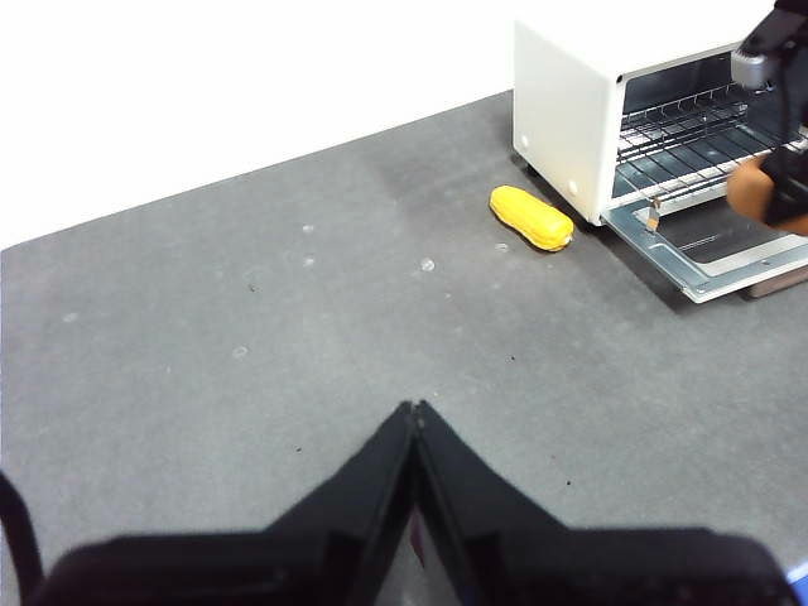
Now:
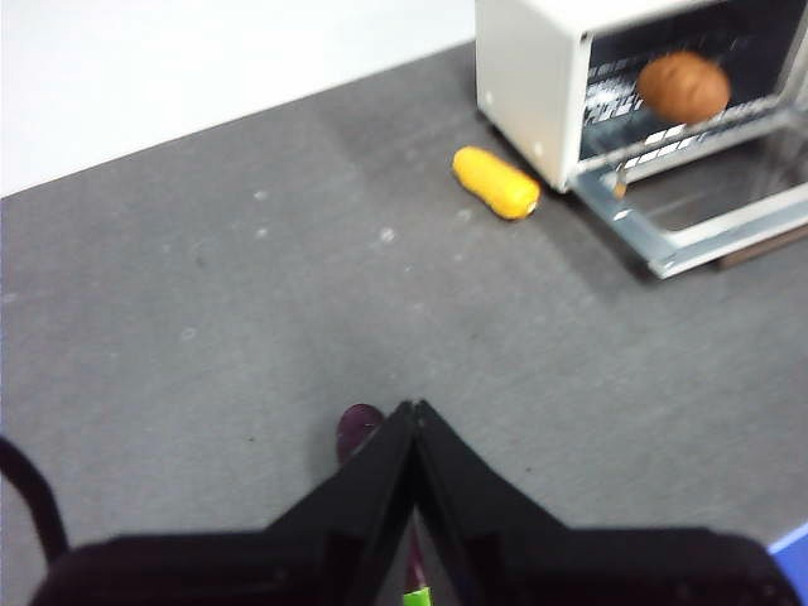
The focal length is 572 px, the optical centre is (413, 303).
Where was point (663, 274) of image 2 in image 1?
[697, 299]
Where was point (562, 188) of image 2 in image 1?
[596, 221]
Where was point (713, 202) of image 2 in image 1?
[743, 238]
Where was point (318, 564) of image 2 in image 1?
on the gripper
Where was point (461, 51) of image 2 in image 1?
[496, 101]
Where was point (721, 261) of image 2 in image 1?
[752, 291]
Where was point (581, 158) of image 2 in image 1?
[614, 195]
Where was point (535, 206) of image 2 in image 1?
[570, 239]
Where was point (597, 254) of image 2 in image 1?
[631, 284]
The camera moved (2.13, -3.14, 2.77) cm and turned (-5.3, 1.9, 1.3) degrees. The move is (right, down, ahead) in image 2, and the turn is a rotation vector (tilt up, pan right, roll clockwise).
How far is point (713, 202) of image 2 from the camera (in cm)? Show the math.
In image 1: (743, 238)
Lens distortion: small
With the camera's turn undone = (743, 238) rotated by (5.3, -1.9, -1.3) degrees = (721, 178)
Shift in y = 178 − 202 = -24 px
Pixels from centre = 178 − 303 = -125 px
Depth = (focal length × move down − pixels from centre × move ahead) ÷ shift = (572 × (-3.14) − (-125) × 2.77) ÷ (-24) = (-1796.08 − (-346.25)) ÷ (-24) = -1449.83 ÷ (-24) = 60.4 cm
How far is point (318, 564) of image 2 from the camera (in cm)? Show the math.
In image 1: it moves with the camera, so can't triangulate
Depth ≈ 5.3 cm
